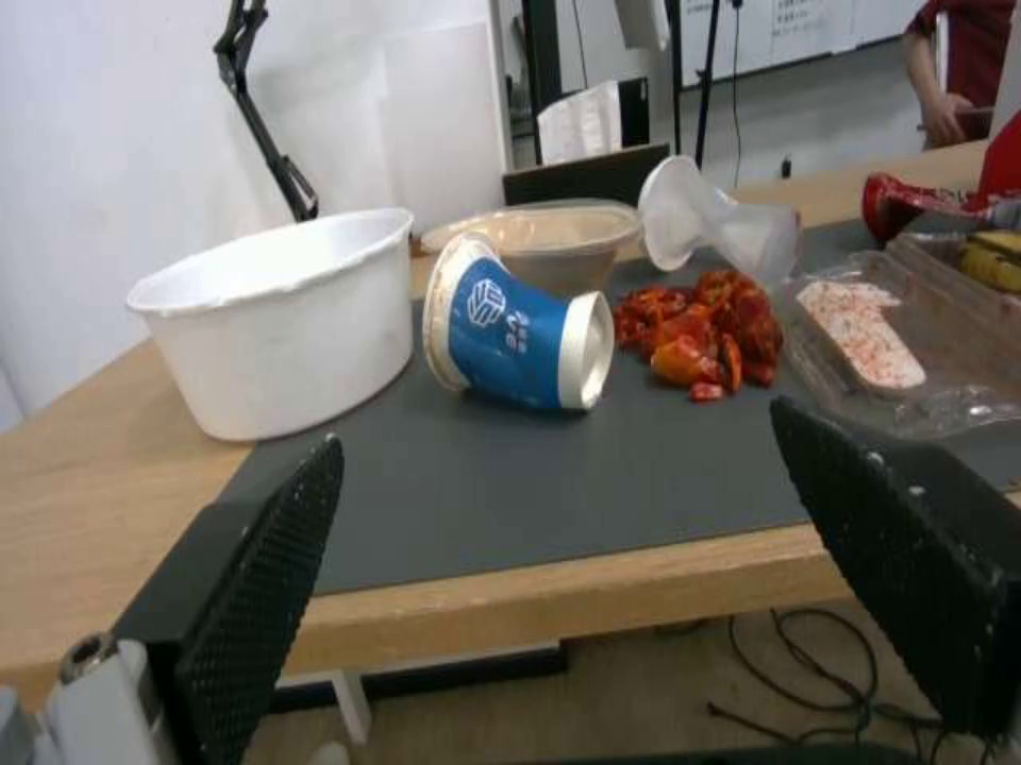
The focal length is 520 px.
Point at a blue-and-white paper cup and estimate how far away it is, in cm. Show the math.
Position in the image: (518, 335)
Edges: (425, 303), (614, 349)
Span in the image = √((614 − 425)² + (349 − 303)²) = 195 px
Real span ≈ 13.1 cm
Distance from the camera = focal length × real span ÷ span in the image = 520 × 13.1 ÷ 195 = 34.9 cm
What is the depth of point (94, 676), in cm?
6.2
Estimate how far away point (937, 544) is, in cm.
7.3
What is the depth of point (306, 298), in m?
0.35
